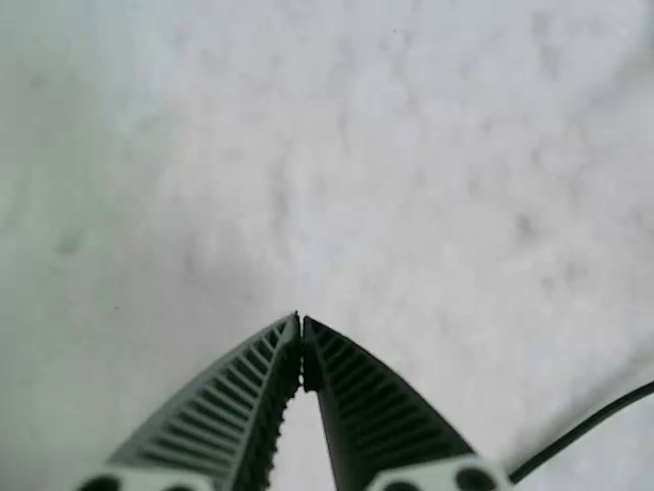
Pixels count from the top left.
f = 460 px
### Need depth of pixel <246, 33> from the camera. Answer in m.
roughly 0.173 m

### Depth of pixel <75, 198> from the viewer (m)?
roughly 0.172 m

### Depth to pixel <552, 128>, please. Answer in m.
roughly 0.166 m

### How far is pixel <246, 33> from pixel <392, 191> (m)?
roughly 0.081 m

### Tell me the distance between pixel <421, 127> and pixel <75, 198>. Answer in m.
roughly 0.130 m

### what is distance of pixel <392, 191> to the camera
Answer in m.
roughly 0.167 m

